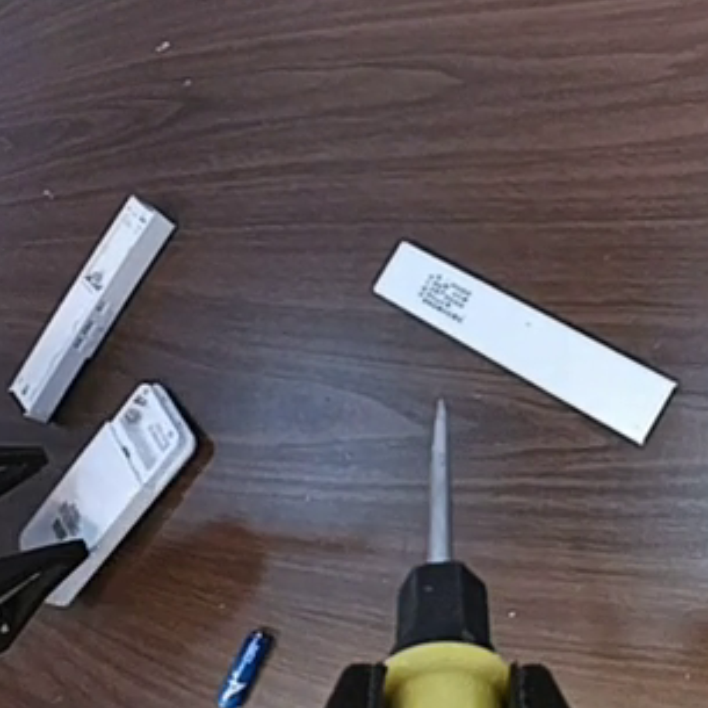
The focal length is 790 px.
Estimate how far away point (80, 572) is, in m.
0.388
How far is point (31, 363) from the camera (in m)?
0.450
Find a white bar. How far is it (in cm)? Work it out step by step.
Pixel: (611, 388)
Opposite edges: (507, 368), (538, 311)
Apparent span = √((538 − 507)² + (368 − 311)²) = 65 px
Real span ≈ 2.8 cm
Depth = focal length × real span / apparent span = 790 × 2.8 / 65 = 34.0 cm
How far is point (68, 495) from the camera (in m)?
0.404
